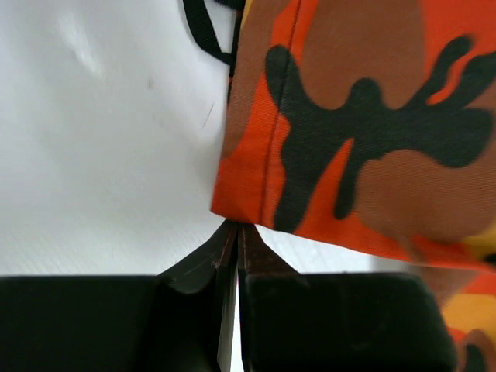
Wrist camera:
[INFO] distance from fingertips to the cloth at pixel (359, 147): 7.2 centimetres
